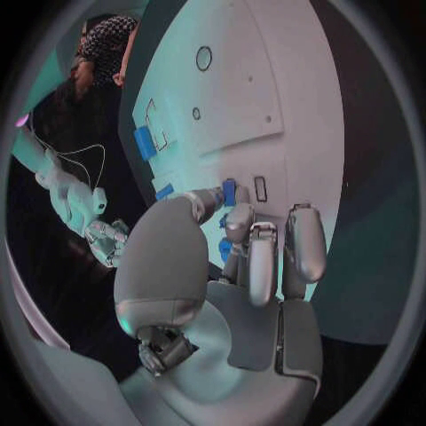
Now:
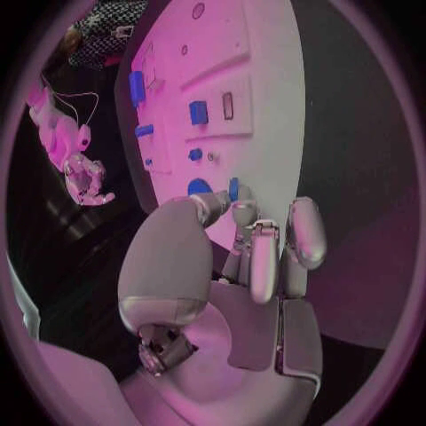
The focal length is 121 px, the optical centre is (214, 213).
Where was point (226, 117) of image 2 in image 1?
[259, 199]
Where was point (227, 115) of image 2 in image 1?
[260, 197]
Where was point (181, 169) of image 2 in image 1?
[210, 227]
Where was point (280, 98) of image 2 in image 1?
[316, 181]
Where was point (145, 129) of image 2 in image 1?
[165, 193]
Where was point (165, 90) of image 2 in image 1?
[180, 153]
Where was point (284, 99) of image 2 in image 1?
[320, 183]
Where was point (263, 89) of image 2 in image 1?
[298, 171]
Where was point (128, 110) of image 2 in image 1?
[139, 159]
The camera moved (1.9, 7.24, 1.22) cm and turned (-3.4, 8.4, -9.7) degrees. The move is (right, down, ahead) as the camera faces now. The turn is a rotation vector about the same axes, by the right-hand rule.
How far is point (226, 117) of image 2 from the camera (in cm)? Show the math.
In image 1: (259, 199)
Lens distortion: too large to triangulate
Depth ≈ 11.9 cm
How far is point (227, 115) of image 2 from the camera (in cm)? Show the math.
In image 1: (260, 197)
Lens distortion: too large to triangulate
Depth ≈ 11.7 cm
